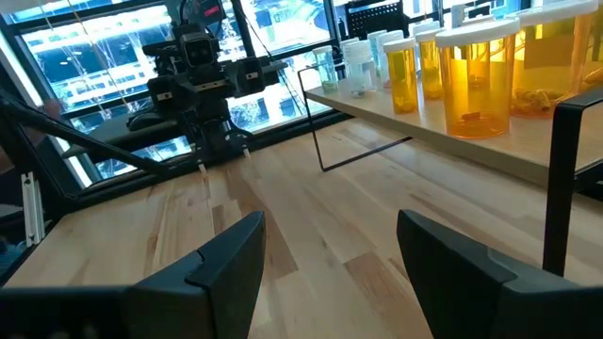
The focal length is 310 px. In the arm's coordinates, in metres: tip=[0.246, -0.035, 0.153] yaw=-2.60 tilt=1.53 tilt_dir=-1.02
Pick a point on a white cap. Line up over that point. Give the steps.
White cap: pixel (488, 31)
Going straight down, the gripper lands: below the image
Gap right in the image ≈ 0.101 m
Gap up in the image ≈ 0.088 m
Image right, in the arm's axes = (cos(yaw), sin(yaw)) = (cos(-2.60), sin(-2.60)) = (-0.857, -0.516)
Image up, in the arm's axes = (-sin(yaw), cos(yaw)) = (0.516, -0.857)
Move = gap right × image right + gap up × image up = 0.101 × (-0.857, -0.516) + 0.088 × (0.516, -0.857) = (-0.041, -0.128) m
Target = tip + move = (0.246, -0.035) + (-0.041, -0.128) = (0.205, -0.163) m
Distance to move = √((-0.041)² + (-0.128)²) = 0.134 m
Lined up already (within 0.02 m)? 0.134 ≥ 0.02, so no
